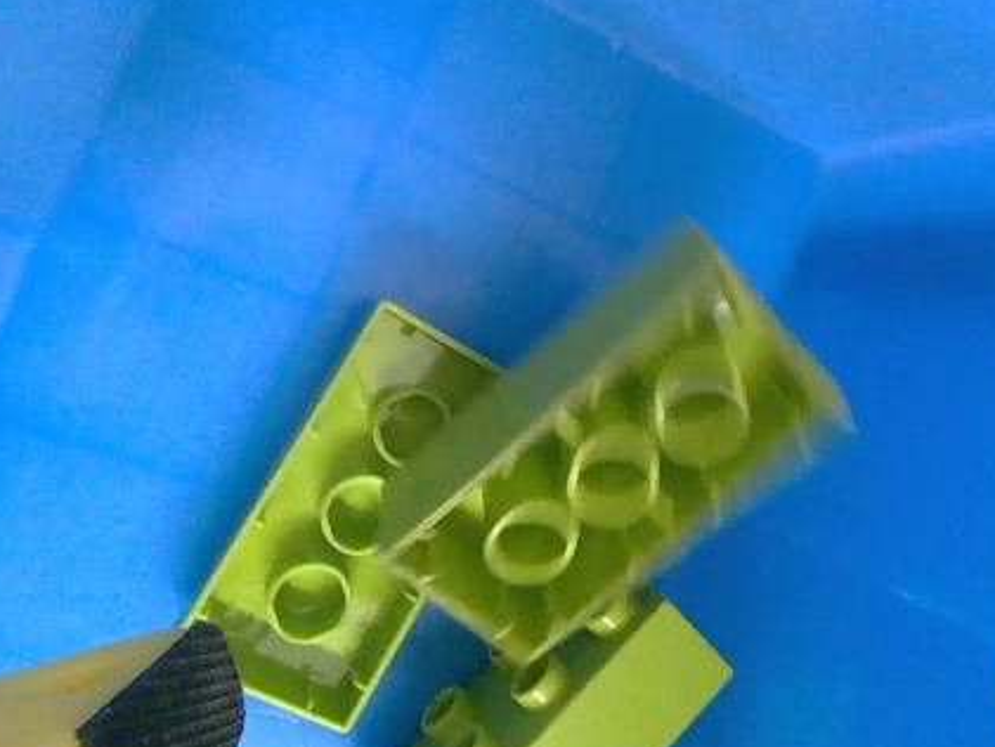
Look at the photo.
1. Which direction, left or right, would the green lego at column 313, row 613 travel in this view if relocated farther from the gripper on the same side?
left
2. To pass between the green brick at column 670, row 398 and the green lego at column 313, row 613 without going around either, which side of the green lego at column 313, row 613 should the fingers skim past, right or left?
right
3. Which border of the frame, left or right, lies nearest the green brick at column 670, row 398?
right
